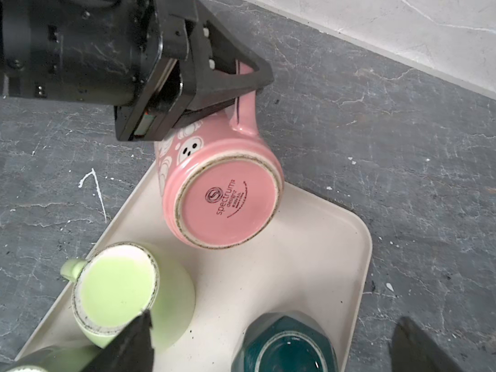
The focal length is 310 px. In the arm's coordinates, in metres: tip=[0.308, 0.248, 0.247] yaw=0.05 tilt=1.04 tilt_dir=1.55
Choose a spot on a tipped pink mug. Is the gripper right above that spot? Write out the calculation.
Tipped pink mug: at (222, 186)
Spot straight below the gripper: (258, 348)
Error right in the picture: about -0.028 m
Error up in the picture: about 0.080 m
Picture right, in the arm's axes = (cos(yaw), sin(yaw)) = (cos(0.05), sin(0.05)) = (0.999, 0.050)
Picture up, in the arm's axes = (-sin(yaw), cos(yaw)) = (-0.050, 0.999)
Move = error right * picture right + error up * picture up = -0.028 * (0.999, 0.050) + 0.080 * (-0.050, 0.999) = (-0.032, 0.079) m
Goal = tip + move = (0.308, 0.248) + (-0.032, 0.079) = (0.276, 0.327) m
Length of the move = sqrt((-0.032)^2 + 0.079^2) = 0.085 m
Lined up (within 0.02 m)? 0.085 >= 0.02, so no
